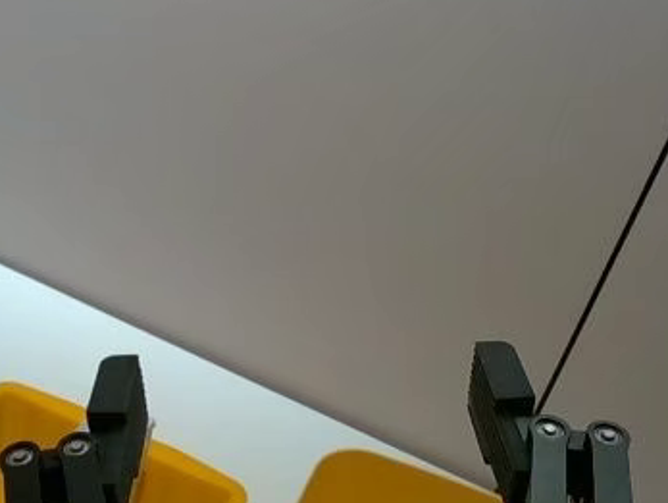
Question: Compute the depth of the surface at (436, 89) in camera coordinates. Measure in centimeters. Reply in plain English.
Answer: The z-distance from the camera to the surface at (436, 89) is 50.6 centimetres.

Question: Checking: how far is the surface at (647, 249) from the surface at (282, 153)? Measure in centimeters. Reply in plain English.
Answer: The Euclidean distance from the surface at (647, 249) to the surface at (282, 153) measures 26.0 centimetres.

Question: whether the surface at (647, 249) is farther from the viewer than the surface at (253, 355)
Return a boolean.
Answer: False

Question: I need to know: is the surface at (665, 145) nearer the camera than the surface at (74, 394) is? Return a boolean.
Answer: True

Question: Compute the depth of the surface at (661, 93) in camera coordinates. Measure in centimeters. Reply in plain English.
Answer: In this image, the depth of the surface at (661, 93) is roughly 45.4 centimetres.

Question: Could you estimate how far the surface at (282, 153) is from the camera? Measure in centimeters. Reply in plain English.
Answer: The distance from the camera to the surface at (282, 153) comes out to 57.0 centimetres.

